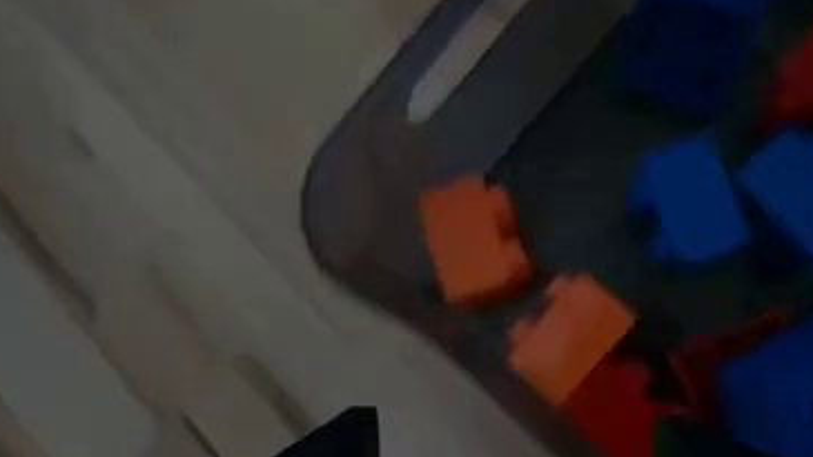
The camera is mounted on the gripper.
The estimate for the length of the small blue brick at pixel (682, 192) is 3.1 centimetres.
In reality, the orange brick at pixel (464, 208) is 2.5 centimetres wide.
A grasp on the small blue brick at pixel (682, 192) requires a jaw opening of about 2.0 centimetres.
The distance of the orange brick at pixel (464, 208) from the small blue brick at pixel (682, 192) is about 5.8 centimetres.
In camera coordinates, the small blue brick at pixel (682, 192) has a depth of 18.8 centimetres.
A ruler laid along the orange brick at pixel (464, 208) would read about 3.5 centimetres.
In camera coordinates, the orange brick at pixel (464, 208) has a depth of 20.1 centimetres.
